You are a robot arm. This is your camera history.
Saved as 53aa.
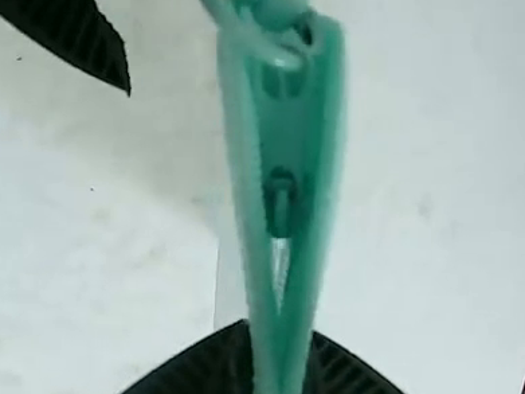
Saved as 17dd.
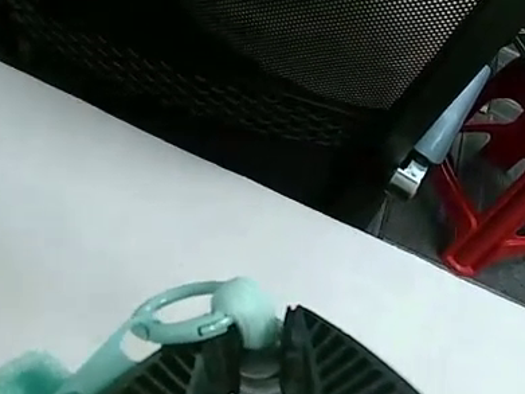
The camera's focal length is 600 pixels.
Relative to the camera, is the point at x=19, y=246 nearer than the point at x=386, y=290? yep
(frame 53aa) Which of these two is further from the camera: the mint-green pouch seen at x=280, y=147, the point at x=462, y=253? the point at x=462, y=253
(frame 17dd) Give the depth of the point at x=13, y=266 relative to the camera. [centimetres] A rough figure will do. 34 centimeters
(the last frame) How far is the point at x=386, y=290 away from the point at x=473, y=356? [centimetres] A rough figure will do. 8 centimeters
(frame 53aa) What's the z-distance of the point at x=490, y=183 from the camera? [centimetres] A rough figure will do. 42 centimeters
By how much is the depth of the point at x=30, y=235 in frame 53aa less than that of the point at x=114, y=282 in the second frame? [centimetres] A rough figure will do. 6 centimeters
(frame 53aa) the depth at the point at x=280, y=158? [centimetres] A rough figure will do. 13 centimeters
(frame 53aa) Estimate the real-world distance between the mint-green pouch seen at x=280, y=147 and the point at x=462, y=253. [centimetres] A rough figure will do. 35 centimeters
